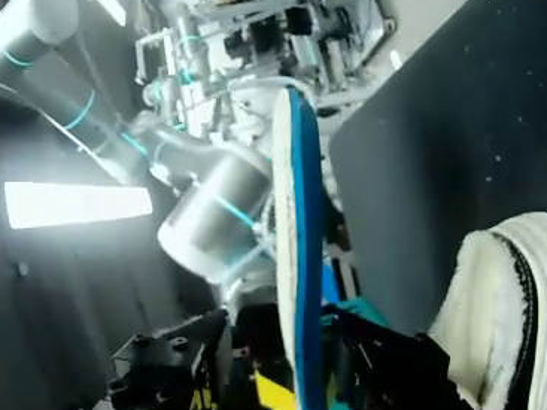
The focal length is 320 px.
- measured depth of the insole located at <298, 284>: 4.0 inches
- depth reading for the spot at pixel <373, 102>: 14.0 inches
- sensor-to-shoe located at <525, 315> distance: 4.0 inches
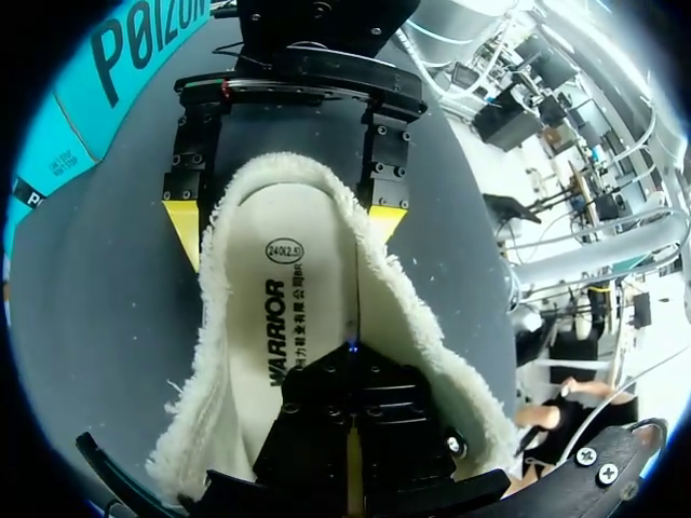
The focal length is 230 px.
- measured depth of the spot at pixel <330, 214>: 4.2 inches
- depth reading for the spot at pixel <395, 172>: 4.2 inches
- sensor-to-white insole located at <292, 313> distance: 4.0 inches
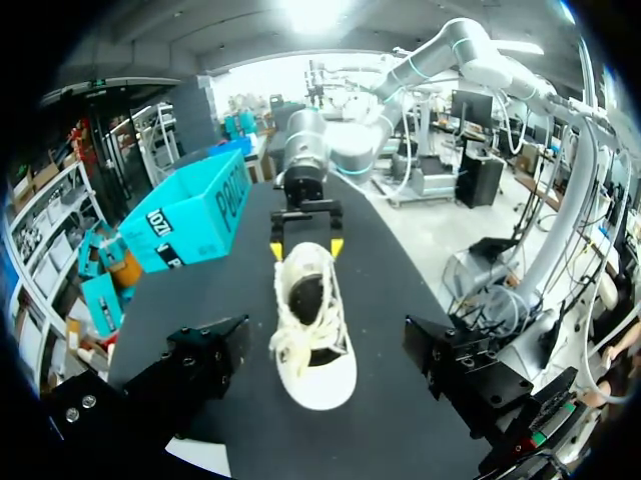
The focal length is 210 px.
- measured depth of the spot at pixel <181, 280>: 15.5 inches
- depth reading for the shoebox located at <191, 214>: 14.1 inches
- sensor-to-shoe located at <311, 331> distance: 8.6 inches
